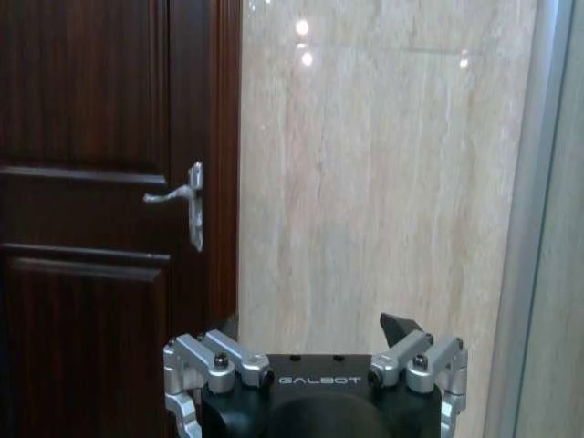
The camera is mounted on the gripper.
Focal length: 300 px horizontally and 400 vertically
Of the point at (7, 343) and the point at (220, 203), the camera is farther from the point at (7, 343).
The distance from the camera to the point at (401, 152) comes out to fifty-three centimetres.
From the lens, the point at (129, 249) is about sixty-nine centimetres away.
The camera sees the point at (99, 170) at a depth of sixty-seven centimetres.
